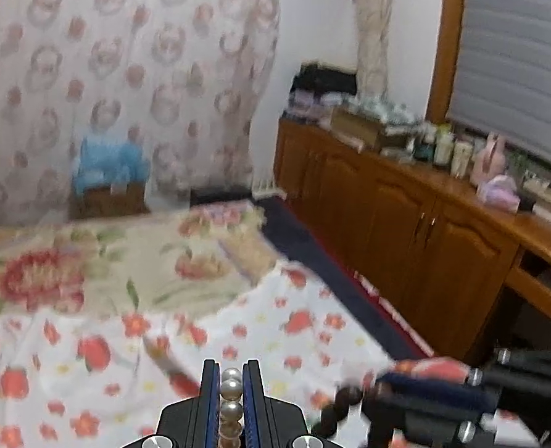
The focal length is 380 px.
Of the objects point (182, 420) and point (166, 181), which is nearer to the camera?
point (182, 420)

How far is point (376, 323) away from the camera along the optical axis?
0.936m

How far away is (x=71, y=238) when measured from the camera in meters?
1.068

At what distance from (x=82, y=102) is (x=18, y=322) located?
51.52 inches

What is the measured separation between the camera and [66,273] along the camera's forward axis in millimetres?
925

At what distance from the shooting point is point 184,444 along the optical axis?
7.6 cm

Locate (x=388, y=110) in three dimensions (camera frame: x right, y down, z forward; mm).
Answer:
(534, -539, 1681)

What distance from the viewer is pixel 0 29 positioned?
124.4 centimetres

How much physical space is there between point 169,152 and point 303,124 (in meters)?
0.746

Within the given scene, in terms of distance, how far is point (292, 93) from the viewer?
2.178 m

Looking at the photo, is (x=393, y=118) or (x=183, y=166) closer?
(x=393, y=118)

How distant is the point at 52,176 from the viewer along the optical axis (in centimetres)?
168.5

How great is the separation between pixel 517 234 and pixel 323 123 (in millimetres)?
1174

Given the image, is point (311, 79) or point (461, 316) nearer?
point (461, 316)

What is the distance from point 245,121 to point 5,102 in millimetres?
1279

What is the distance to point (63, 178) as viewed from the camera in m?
1.722

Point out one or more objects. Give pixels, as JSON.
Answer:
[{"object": "white pearl strand", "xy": [230, 413]}]

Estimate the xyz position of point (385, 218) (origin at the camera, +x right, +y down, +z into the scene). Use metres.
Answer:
(0.480, -0.031, 1.618)
